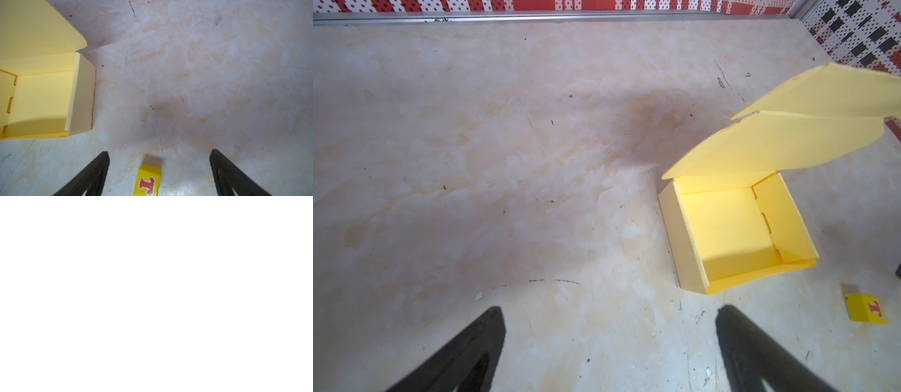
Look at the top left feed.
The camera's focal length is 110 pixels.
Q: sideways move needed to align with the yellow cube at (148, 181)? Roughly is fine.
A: left 1 centimetre
